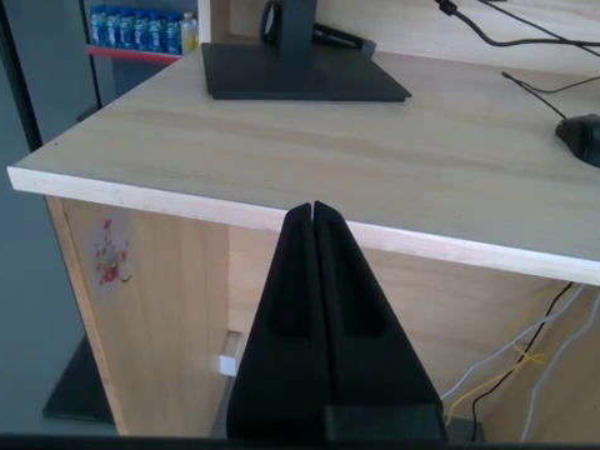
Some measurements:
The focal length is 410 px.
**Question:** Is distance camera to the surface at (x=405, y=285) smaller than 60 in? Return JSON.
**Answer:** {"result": true}

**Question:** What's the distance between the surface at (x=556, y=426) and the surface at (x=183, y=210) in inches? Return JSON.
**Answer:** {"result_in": 35.6}

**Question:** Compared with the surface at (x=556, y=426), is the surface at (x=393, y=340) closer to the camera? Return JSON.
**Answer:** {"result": true}

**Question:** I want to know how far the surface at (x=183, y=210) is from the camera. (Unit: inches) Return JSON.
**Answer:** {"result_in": 10.7}

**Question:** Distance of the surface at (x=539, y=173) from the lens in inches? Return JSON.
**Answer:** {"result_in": 13.9}

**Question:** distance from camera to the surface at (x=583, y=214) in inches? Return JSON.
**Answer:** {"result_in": 11.9}

